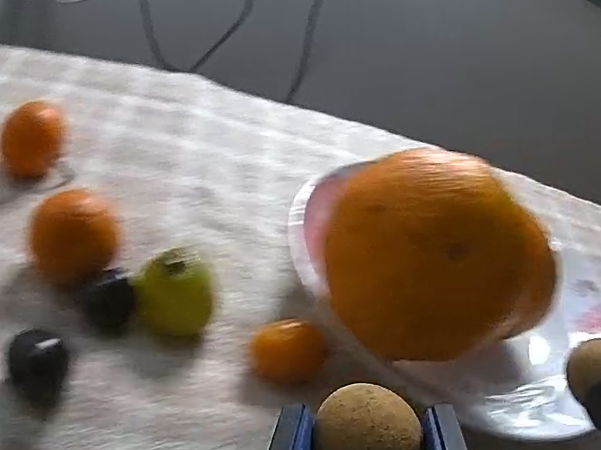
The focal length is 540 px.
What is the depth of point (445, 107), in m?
0.692
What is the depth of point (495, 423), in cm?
18.6
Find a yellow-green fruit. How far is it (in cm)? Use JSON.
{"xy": [174, 294], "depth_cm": 18.6}
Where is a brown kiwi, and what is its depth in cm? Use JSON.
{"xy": [369, 444], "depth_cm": 11.1}
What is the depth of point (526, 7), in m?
0.603
